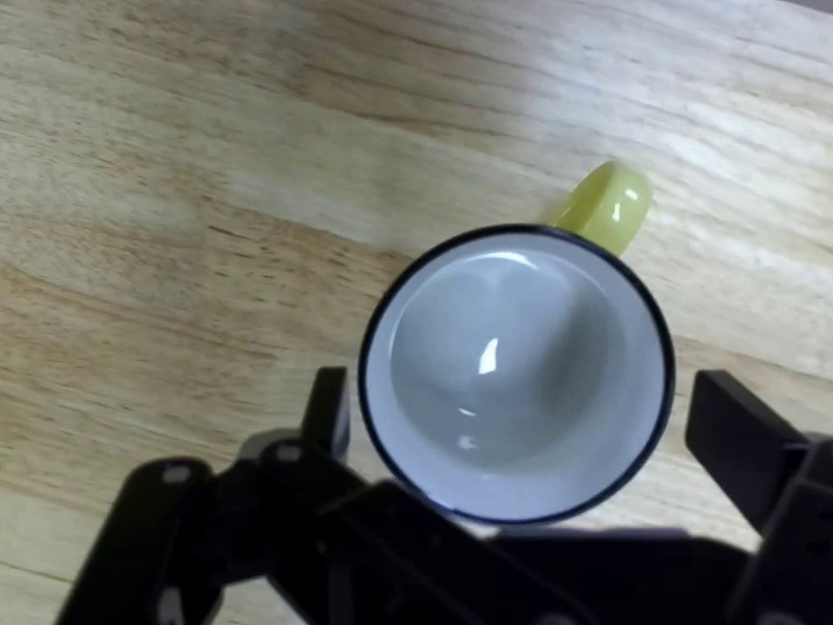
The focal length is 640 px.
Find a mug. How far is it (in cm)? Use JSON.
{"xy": [517, 363], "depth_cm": 27.8}
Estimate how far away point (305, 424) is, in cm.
12.9
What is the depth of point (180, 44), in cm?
26.8
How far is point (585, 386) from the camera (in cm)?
25.2
